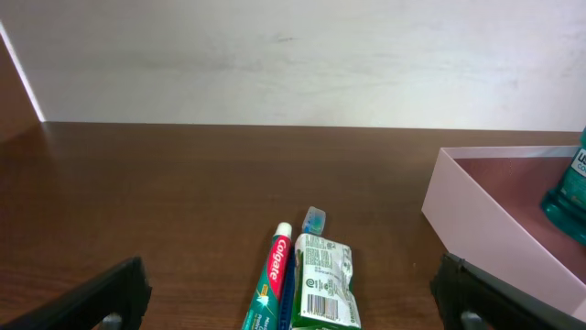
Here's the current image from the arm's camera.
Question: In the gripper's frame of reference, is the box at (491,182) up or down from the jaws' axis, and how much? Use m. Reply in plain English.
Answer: The up/down offset of the box at (491,182) from the tool axis, in gripper coordinates, is 0.109 m down.

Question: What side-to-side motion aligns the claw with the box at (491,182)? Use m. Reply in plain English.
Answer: Centering the tool tip on the box at (491,182) calls for a sideways translation of 0.246 m right.

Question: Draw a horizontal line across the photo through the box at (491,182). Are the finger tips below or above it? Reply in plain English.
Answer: In the photo, the finger tips are below the box at (491,182).

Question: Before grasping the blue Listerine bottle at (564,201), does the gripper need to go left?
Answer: No

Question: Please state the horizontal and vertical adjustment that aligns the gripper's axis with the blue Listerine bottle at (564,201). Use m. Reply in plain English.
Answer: To line the gripper up with the blue Listerine bottle at (564,201) in its own frame, it should move 0.321 m right and 0.119 m down.

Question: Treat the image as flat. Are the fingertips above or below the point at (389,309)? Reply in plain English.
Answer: In the image, the fingertips are above the point at (389,309).

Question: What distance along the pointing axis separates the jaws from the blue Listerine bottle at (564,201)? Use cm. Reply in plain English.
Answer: The fingertips would come level with the blue Listerine bottle at (564,201) after a forward move of 22.5 cm.

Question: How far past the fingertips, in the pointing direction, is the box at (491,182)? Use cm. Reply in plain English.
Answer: The fingertips would come level with the box at (491,182) after a forward move of 25.1 cm.

